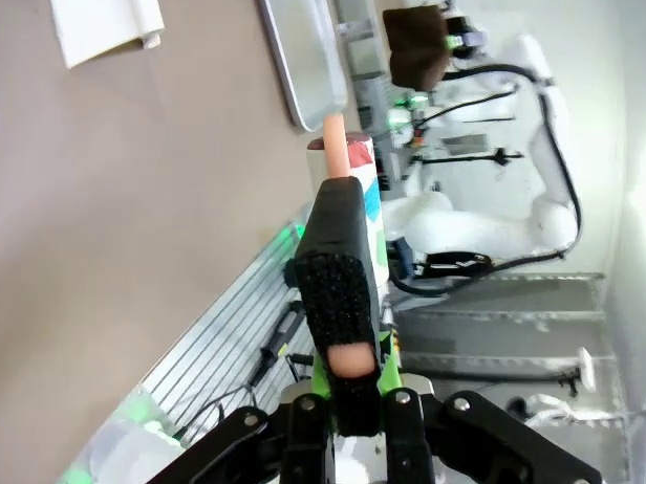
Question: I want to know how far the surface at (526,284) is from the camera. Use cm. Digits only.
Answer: 411.9

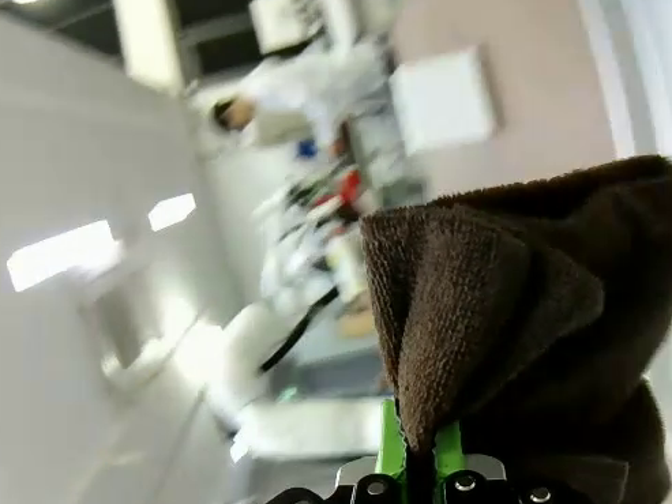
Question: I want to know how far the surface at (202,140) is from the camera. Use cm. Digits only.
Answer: 500.4

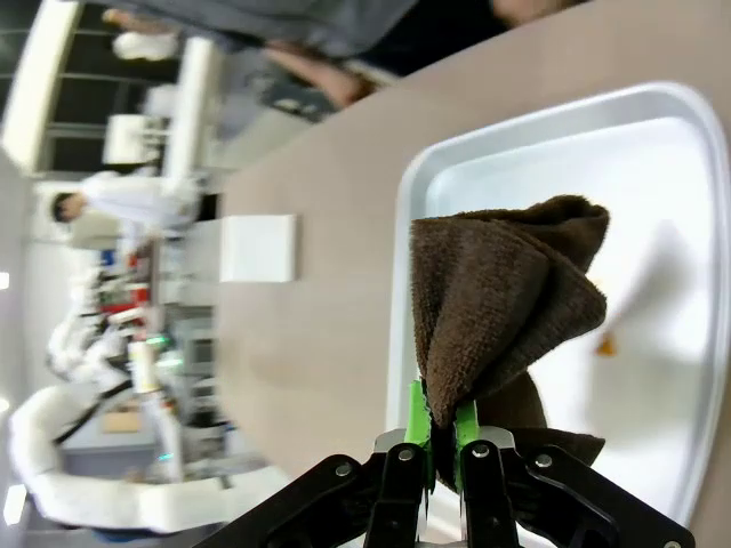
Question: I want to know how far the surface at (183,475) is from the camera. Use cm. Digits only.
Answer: 208.5

